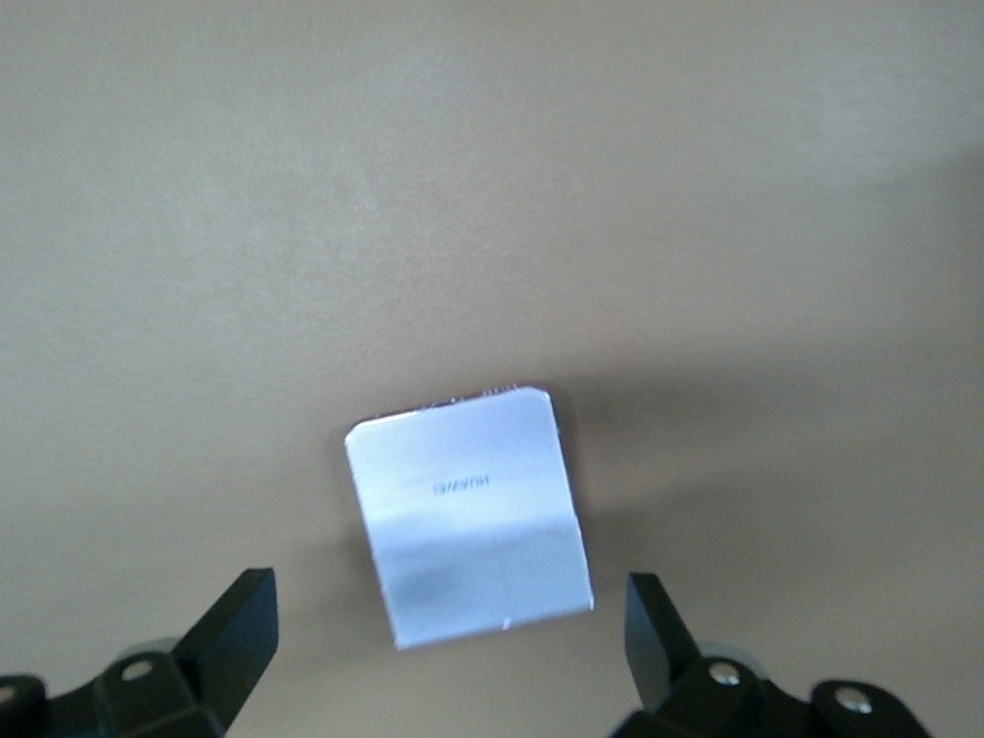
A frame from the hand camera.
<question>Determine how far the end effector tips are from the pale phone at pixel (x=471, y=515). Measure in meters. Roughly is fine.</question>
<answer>around 0.05m</answer>
